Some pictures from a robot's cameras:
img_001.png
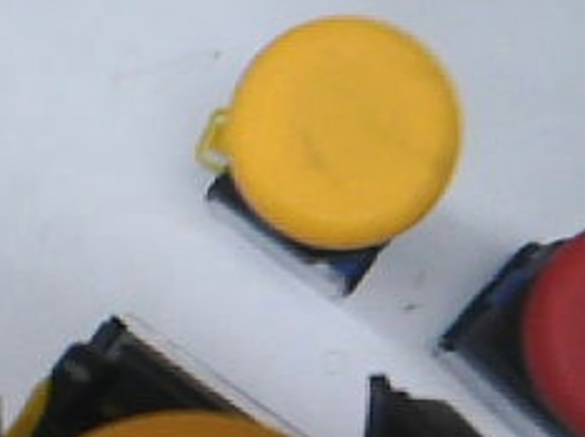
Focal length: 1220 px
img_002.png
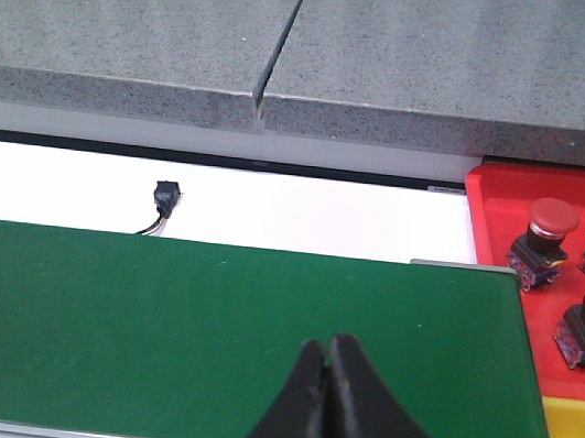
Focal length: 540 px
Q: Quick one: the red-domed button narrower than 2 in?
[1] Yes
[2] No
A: 1
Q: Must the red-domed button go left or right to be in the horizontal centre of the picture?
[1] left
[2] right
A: 1
